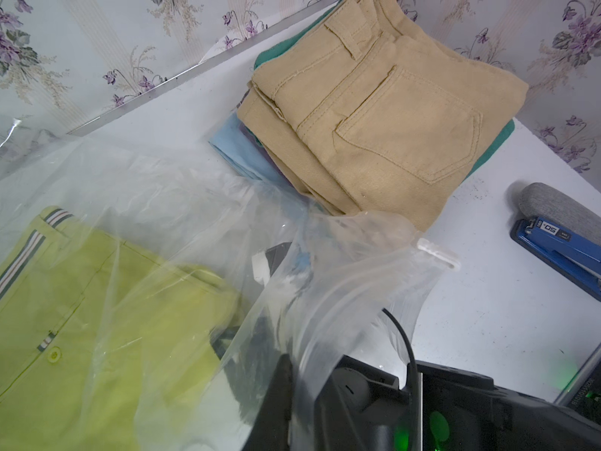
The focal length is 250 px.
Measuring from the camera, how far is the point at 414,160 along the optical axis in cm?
26.5

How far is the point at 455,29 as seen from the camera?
1.671 feet

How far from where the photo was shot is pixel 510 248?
37.9cm

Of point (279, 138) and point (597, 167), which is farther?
point (597, 167)

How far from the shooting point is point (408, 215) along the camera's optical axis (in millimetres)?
259

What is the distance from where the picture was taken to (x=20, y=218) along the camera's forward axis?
0.37 meters

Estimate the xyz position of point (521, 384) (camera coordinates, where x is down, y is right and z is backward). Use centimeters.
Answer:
(19.3, 28.7, -32.6)

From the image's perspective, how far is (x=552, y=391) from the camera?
325 mm

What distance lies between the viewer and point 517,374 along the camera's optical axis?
1.081ft

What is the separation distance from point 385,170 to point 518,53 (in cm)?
43.2

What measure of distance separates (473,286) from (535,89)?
38.0 cm

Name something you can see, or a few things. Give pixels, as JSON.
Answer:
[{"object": "crinkly clear plastic vacuum bag", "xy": [181, 202]}]

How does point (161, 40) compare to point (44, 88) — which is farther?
point (161, 40)

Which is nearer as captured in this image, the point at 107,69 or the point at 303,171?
the point at 303,171

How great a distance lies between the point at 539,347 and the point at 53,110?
0.78 meters

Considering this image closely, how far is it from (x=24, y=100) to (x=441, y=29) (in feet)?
2.46

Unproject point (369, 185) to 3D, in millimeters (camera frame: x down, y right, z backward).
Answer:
(-39, 71, -259)

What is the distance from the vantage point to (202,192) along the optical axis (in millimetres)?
391
